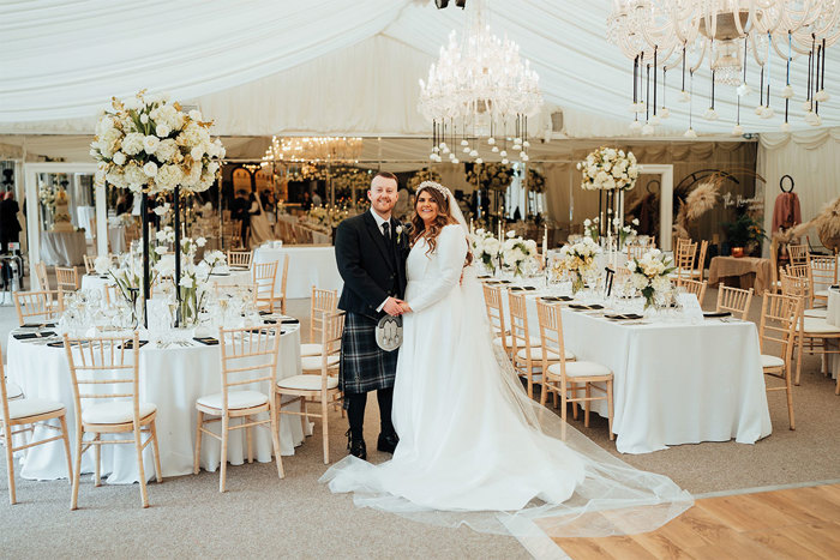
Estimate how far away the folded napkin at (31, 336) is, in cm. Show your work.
Opposite edges: (12, 336), (54, 333)
Actual size ≈ 29.0 cm
Size in pixels = √((54 − 12)² + (336 − 333)²) = 42 px
Focal length ≈ 800 px
Distance = focal length × actual size / size in pixels = 800 × 29.0 / 42 = 552.4 cm
